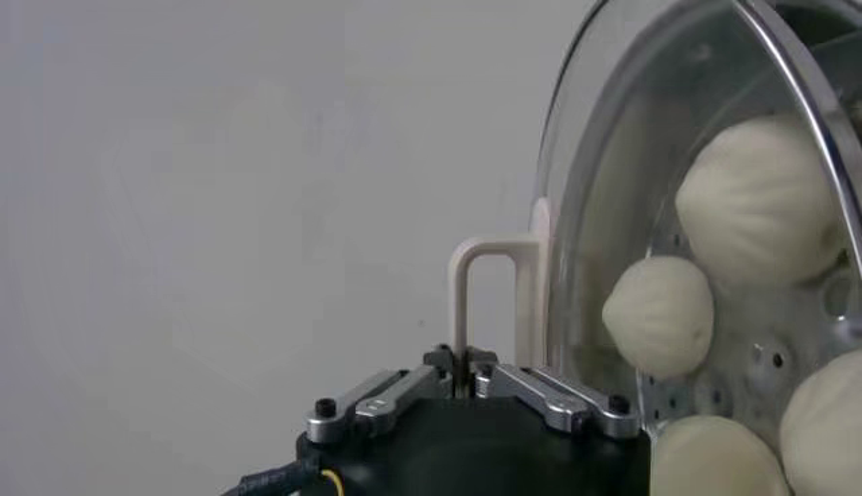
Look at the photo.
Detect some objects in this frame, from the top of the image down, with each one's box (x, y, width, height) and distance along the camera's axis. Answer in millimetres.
1. white steamed bun: [676, 116, 166, 170]; 178 mm
2. white steamed bun: [602, 256, 112, 124]; 258 mm
3. white steamed bun: [780, 350, 82, 146]; 132 mm
4. white steamed bun: [651, 416, 137, 80]; 213 mm

